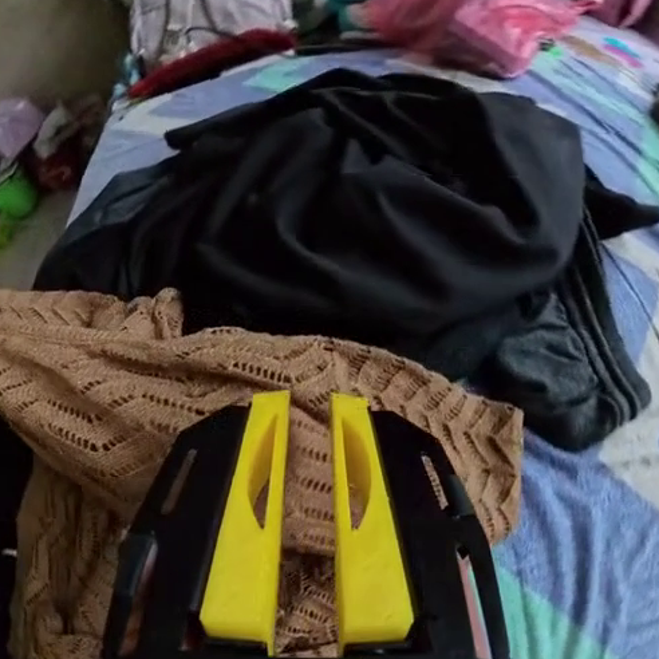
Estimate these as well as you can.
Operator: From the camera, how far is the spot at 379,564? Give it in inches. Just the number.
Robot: 2.4
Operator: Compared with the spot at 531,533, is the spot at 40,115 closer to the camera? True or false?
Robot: false
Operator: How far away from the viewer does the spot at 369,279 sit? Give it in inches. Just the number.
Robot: 9.2
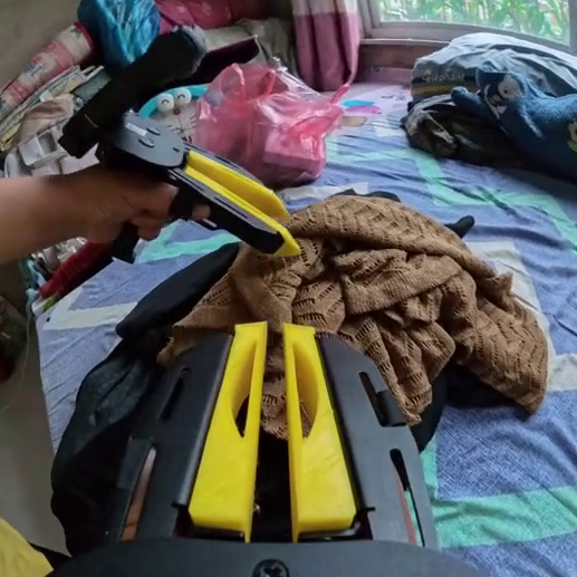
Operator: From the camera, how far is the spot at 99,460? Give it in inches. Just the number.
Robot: 10.1
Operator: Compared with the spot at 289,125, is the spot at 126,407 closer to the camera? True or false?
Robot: true
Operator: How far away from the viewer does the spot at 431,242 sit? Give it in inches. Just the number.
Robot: 12.2
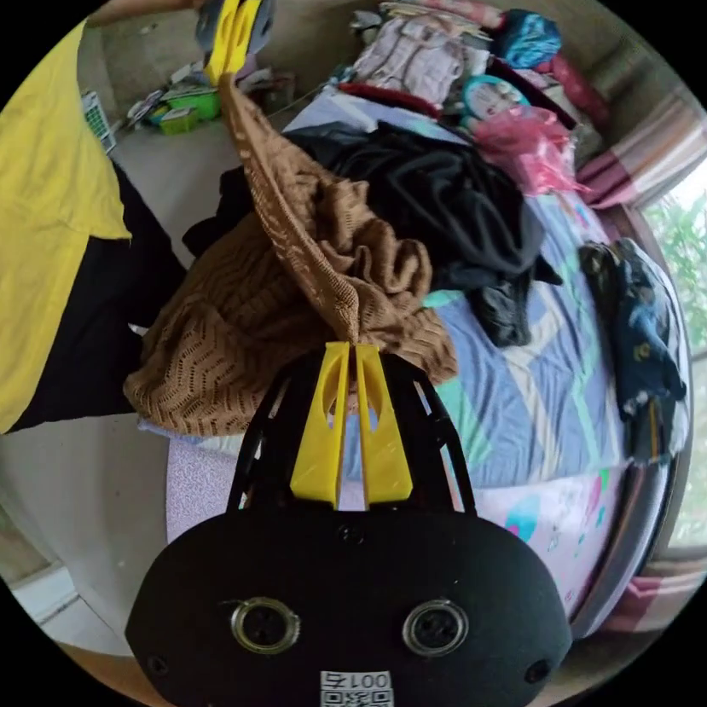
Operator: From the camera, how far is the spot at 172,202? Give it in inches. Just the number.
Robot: 39.8
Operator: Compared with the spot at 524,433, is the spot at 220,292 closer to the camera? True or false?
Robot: true
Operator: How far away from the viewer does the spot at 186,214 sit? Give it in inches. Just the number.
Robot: 40.1
